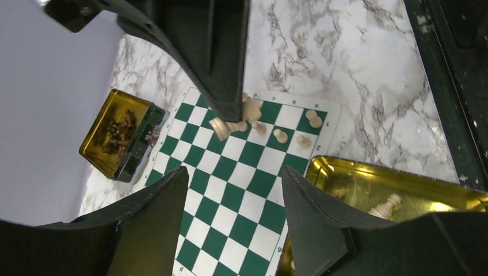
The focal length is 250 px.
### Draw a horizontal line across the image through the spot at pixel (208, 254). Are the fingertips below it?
No.

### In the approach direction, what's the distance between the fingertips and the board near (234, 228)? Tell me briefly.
Approx. 2.2 in.

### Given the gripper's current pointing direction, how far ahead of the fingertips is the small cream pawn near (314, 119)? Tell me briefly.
Roughly 6.3 in ahead of the tips.

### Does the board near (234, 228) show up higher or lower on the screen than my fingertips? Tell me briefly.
In the image, the board near (234, 228) appears lower than the fingertips.

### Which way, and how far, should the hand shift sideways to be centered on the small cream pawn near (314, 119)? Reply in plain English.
Roughly 4.0 in to the right for the small cream pawn near (314, 119).

